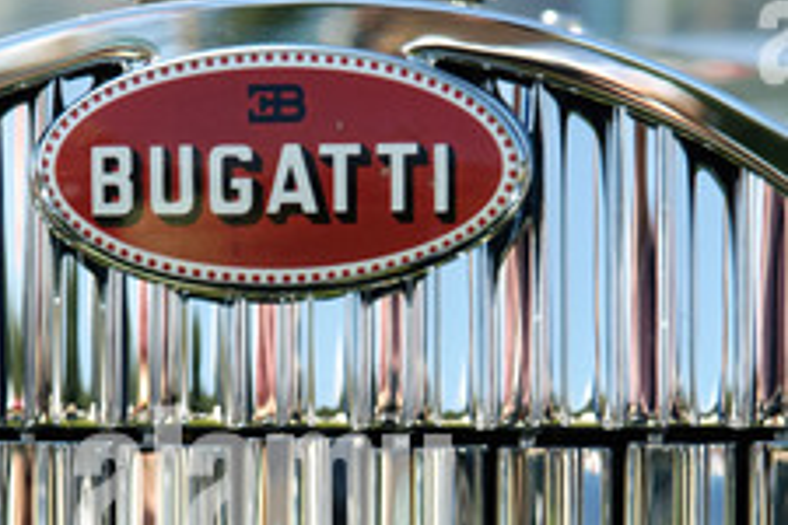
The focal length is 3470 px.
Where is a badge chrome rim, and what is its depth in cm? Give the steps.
Location: (267, 271)
Edges: (33, 190), (530, 166)
Size in the image = √((530 − 33)² + (190 − 166)²) = 498 px
Actual size ≈ 8.8 cm
Distance from the camera = focal length × actual size ÷ size in the image = 3470 × 8.8 ÷ 498 = 61.3 cm
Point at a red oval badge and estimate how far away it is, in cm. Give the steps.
Location: (281, 169)
Edges: (36, 176), (527, 162)
Size in the image = √((527 − 36)² + (176 − 162)²) = 491 px
Actual size ≈ 8.6 cm
Distance from the camera = focal length × actual size ÷ size in the image = 3470 × 8.6 ÷ 491 = 60.8 cm
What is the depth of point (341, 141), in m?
0.609
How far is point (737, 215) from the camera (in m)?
0.615
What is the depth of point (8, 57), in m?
0.612
